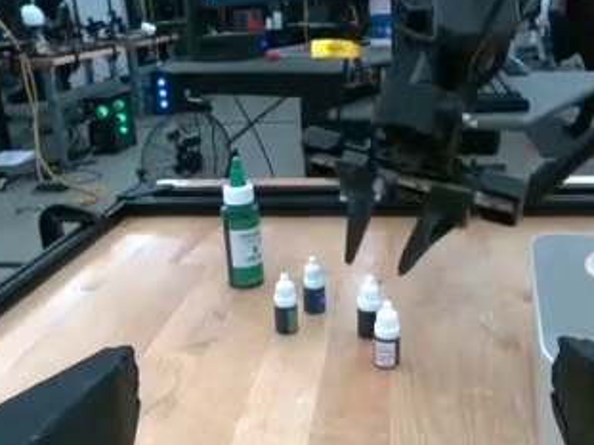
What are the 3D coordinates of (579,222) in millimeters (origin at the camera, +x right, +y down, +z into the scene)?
(315, 1, 693)

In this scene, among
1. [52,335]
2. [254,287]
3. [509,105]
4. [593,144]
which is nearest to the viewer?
[52,335]

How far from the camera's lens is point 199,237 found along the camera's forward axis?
71.9 cm

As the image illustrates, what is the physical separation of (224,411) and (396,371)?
0.124 metres

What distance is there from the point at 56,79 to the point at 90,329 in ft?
13.116

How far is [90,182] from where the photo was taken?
3.984 m

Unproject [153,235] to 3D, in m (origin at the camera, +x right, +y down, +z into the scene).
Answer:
(-0.171, 0.016, 0.736)

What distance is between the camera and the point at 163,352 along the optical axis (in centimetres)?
47.8

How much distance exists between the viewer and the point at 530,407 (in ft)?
1.269

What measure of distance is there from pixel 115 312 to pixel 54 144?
4.161 m

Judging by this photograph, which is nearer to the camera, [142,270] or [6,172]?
[142,270]

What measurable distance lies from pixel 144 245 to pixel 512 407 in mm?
456

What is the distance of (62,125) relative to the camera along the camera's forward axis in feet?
14.021

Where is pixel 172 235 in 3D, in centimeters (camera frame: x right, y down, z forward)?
(-14.8, 1.6, 73.2)

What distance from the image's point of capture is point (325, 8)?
1.675 metres

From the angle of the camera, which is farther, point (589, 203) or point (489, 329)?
point (589, 203)

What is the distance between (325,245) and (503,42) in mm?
289

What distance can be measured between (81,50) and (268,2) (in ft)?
9.677

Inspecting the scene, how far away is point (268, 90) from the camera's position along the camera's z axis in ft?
3.941

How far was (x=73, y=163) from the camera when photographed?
4.524m

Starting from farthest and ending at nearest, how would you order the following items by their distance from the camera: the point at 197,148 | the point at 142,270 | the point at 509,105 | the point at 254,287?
the point at 197,148, the point at 509,105, the point at 142,270, the point at 254,287

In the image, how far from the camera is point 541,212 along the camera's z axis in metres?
0.721

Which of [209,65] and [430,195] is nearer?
[430,195]
